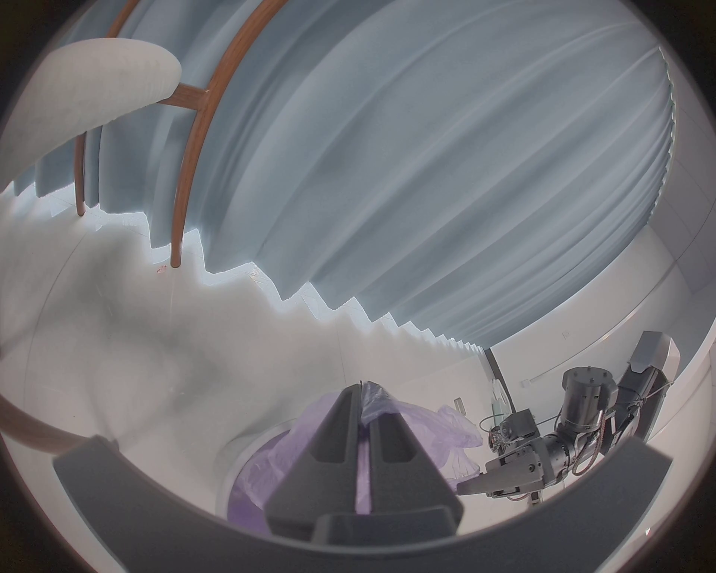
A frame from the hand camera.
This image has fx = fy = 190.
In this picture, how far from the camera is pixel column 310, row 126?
9.9 in.
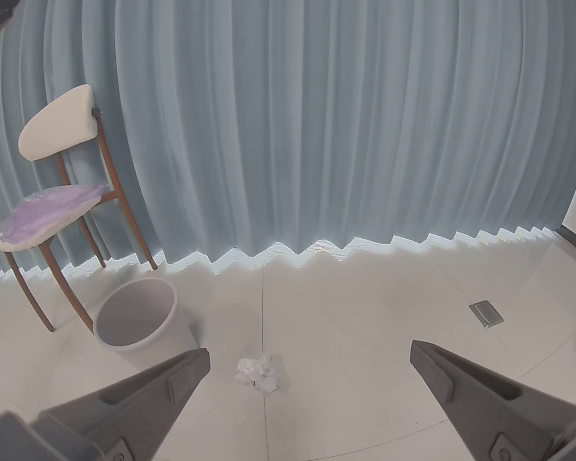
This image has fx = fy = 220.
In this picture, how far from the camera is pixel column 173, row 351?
17.8 in.
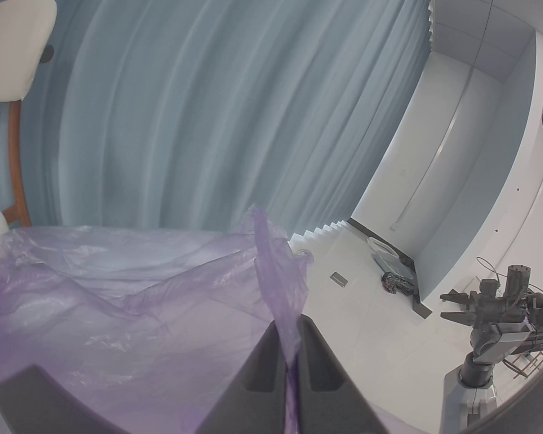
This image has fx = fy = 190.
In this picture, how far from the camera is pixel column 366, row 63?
30.3 in.
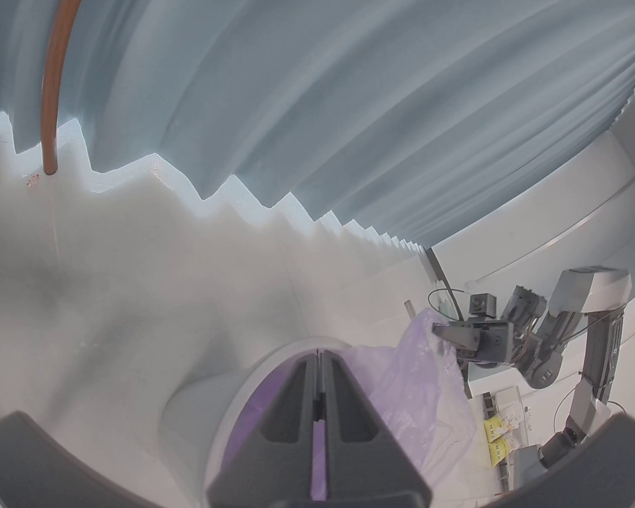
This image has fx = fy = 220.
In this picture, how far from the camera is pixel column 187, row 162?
13.4 in.
